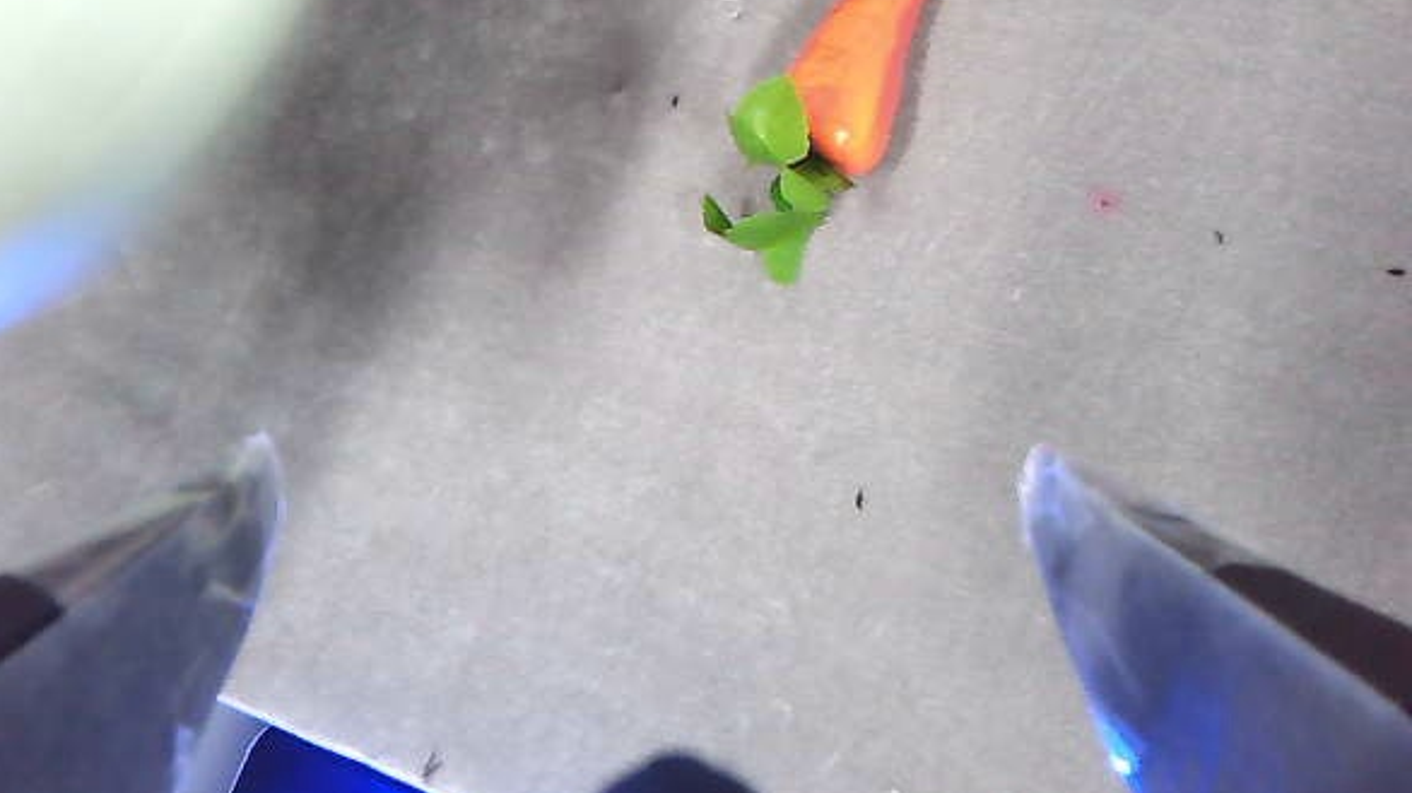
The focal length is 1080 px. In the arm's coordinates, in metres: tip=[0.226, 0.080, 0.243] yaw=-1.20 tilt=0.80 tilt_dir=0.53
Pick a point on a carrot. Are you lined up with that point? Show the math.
Carrot: at (883, 18)
Spot straight below the gripper: (764, 644)
Offset right in the image: about 0.049 m
Offset up in the image: about 0.205 m
Image right, in the arm's axes = (cos(yaw), sin(yaw)) = (cos(-1.20), sin(-1.20)) = (0.362, -0.932)
Image up, in the arm's axes = (-sin(yaw), cos(yaw)) = (0.932, 0.362)
Move = offset right * image right + offset up * image up = 0.049 * (0.362, -0.932) + 0.205 * (0.932, 0.362) = (0.209, 0.029) m
New position = tip + move = (0.226, 0.080) + (0.209, 0.029) = (0.435, 0.109) m
Distance to move = sqrt(0.209^2 + 0.029^2) = 0.211 m
Lined up (within 0.02 m)? 0.211 >= 0.02, so no
